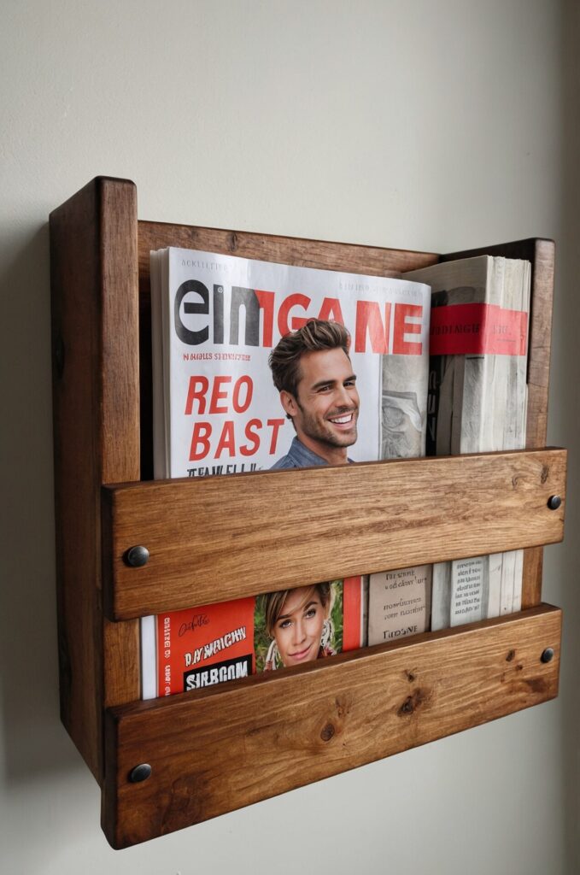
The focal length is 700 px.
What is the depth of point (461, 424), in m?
0.634
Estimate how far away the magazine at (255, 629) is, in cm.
54.9
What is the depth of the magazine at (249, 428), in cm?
53.7
